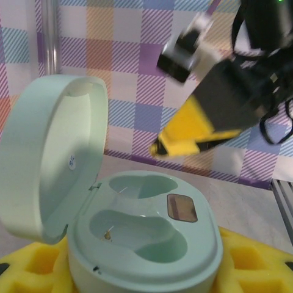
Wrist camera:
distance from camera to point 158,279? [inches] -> About 2.0 in.
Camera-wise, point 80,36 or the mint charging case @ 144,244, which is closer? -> Should be the mint charging case @ 144,244.
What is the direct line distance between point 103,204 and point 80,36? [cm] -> The distance is about 79.0 cm.
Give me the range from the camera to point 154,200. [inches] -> I'd say 2.8 in.
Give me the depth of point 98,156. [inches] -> The depth is 3.7 in.
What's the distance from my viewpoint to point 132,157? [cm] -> Estimated at 82.5 cm.
